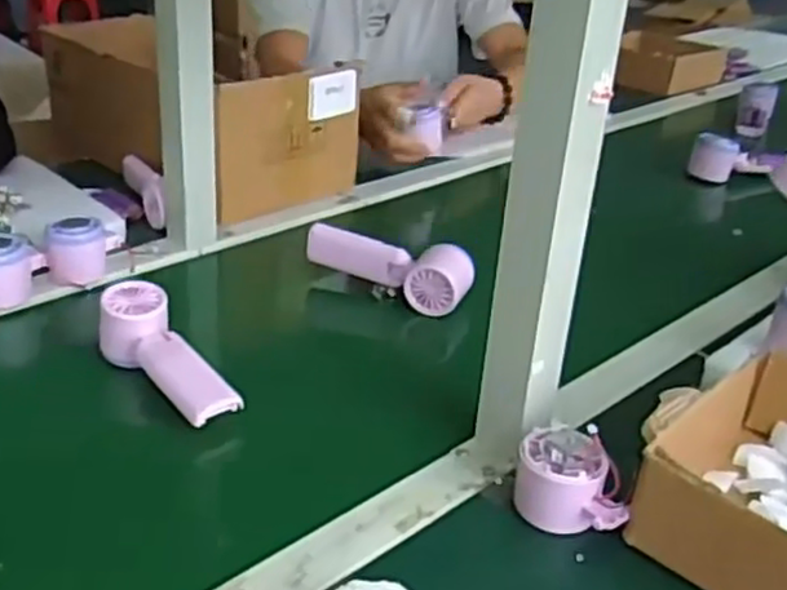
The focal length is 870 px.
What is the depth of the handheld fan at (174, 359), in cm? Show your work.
Opposite edges: (106, 288), (205, 425)
Physical size ≈ 13.5 cm
Apparent size = sqrt((205 - 106)^2 + (425 - 288)^2) = 169 px
Distance = focal length * physical size / apparent size = 870 * 13.5 / 169 = 69.5 cm
